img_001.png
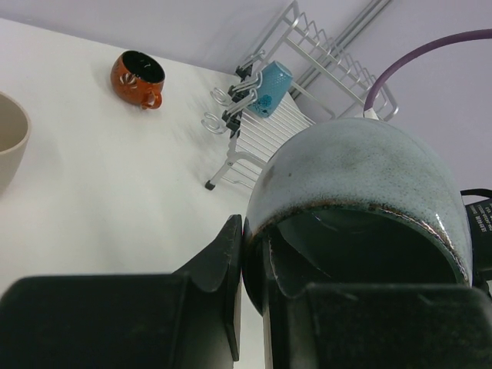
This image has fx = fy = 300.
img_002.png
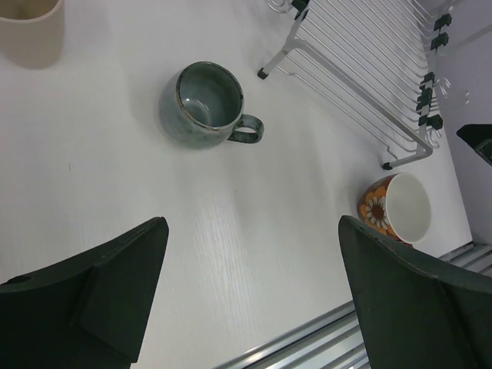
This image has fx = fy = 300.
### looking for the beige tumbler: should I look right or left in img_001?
Left

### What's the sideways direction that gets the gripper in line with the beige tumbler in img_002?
Left

